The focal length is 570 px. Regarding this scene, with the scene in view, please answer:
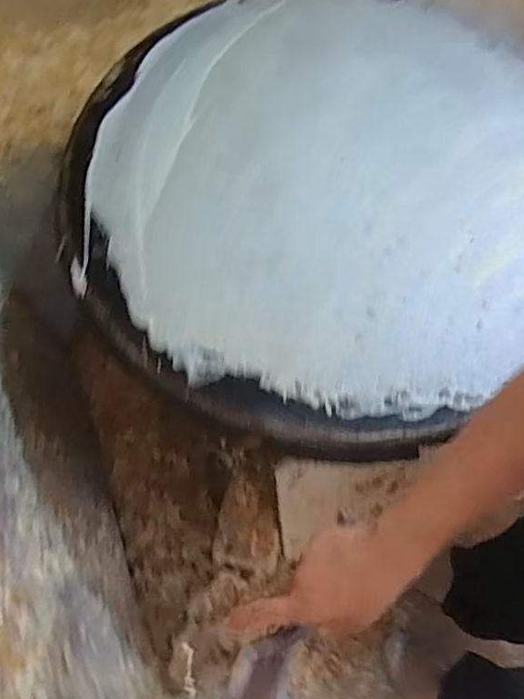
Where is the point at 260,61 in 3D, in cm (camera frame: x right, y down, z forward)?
(0.1, -35.2, 69.7)

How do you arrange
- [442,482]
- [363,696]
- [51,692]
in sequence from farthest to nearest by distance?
[363,696] → [51,692] → [442,482]

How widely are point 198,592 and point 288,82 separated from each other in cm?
91.4

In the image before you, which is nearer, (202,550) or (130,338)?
(130,338)

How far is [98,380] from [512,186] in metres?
0.933

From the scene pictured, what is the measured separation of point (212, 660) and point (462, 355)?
32.56 inches

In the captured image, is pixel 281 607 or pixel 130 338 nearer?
pixel 281 607

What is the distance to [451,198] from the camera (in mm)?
639

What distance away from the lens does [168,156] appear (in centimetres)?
67.6

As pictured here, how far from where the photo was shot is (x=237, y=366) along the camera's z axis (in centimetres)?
56.2

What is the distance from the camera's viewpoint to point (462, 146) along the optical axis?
678 mm

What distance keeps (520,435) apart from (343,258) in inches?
11.62

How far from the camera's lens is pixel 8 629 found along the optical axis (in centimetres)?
61.6

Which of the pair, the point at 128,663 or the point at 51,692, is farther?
the point at 128,663

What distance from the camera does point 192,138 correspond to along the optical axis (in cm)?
67.6

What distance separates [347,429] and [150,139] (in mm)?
405

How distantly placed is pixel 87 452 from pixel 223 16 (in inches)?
34.55

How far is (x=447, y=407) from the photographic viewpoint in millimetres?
541

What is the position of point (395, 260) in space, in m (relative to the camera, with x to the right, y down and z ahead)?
(0.145, -0.096, 0.600)

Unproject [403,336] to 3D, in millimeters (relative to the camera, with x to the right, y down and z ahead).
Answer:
(145, -14, 566)

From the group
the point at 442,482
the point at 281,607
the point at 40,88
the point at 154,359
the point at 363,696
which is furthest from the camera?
the point at 363,696

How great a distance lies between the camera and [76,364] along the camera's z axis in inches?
49.19

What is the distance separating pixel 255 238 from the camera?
0.608m
